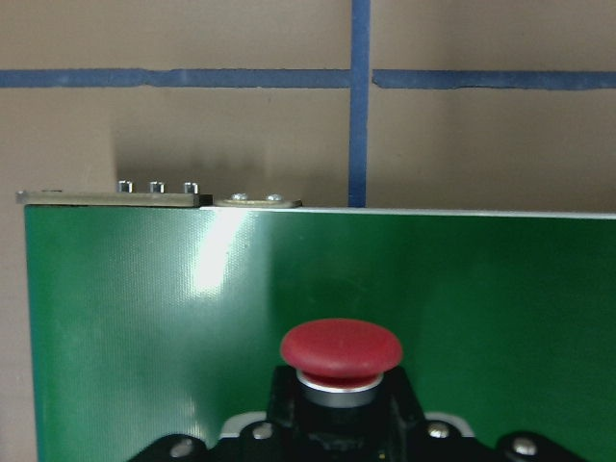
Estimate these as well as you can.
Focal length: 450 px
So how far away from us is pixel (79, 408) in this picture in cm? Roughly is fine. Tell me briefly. The distance from the camera to pixel (79, 408) is 20 cm.
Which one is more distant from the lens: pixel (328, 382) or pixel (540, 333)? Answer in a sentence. Between pixel (328, 382) and pixel (540, 333), the greater distance from the camera belongs to pixel (540, 333).
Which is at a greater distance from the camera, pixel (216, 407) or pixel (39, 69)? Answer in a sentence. In terms of distance to the camera, between pixel (216, 407) and pixel (39, 69) the larger belongs to pixel (39, 69).
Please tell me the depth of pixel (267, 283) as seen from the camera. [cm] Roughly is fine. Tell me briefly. From the lens, pixel (267, 283) is about 19 cm away.
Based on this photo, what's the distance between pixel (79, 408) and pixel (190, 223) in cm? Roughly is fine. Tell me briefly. Between pixel (79, 408) and pixel (190, 223), the distance is 10 cm.
